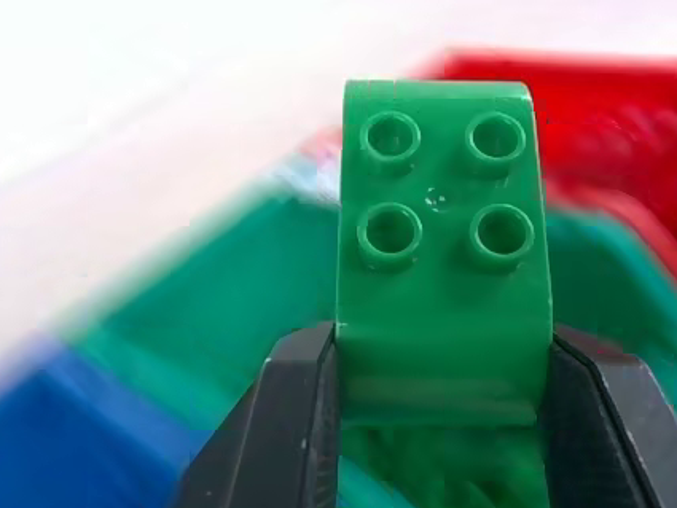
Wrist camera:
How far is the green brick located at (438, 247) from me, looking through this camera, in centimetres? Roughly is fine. ~9 cm
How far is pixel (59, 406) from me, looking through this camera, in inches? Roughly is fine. ~7 in
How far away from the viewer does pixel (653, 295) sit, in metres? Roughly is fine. ~0.18 m
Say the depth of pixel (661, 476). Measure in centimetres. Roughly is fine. ~6 cm
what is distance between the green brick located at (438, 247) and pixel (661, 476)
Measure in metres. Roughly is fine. ~0.04 m
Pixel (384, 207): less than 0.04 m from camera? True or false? false
